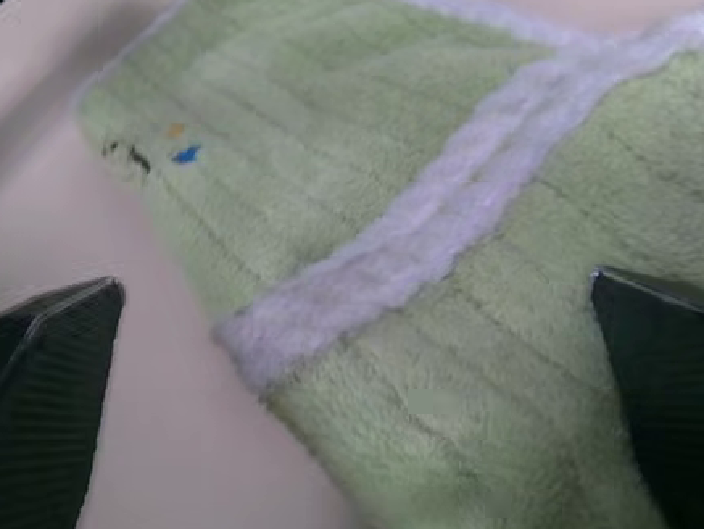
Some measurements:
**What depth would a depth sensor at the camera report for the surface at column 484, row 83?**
0.144 metres

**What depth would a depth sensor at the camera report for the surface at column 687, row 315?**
0.077 metres

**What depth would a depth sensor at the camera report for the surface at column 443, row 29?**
0.170 metres

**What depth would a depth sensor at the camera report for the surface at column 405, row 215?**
0.125 metres

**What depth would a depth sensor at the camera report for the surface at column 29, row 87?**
0.313 metres

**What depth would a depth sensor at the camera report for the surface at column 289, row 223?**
0.145 metres

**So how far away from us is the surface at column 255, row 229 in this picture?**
0.150 metres

